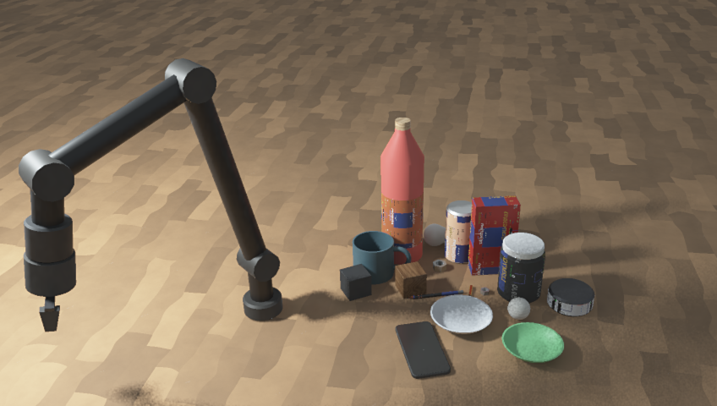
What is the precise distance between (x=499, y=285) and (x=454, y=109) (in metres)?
1.039

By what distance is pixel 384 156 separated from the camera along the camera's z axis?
139.1 cm

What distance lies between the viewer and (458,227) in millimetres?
1430

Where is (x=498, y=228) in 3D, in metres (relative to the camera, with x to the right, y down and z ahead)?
(0.279, 0.051, 1.384)

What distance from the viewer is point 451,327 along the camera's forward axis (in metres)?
1.281

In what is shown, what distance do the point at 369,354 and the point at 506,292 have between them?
0.999 ft

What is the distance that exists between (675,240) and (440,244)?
0.519 m

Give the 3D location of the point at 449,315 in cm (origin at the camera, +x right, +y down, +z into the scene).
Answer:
(17.2, 21.2, 131.4)

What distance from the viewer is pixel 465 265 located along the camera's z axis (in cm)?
147.0

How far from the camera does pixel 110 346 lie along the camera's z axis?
126.4 cm

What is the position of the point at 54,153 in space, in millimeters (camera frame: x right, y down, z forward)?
(-425, -69, 971)

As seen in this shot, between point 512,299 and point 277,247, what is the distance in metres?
0.540

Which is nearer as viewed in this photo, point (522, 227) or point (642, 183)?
point (522, 227)

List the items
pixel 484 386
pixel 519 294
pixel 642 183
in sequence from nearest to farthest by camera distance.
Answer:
pixel 484 386 < pixel 519 294 < pixel 642 183

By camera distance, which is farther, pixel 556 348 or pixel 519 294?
pixel 519 294

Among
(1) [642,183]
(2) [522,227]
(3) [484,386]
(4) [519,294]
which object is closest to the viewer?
(3) [484,386]

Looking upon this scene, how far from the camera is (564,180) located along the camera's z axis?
5.933 ft

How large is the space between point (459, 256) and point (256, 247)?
450 mm

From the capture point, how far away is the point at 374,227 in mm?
1617

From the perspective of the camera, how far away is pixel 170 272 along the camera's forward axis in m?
1.473

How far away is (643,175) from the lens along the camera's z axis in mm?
1823

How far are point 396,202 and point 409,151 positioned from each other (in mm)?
111
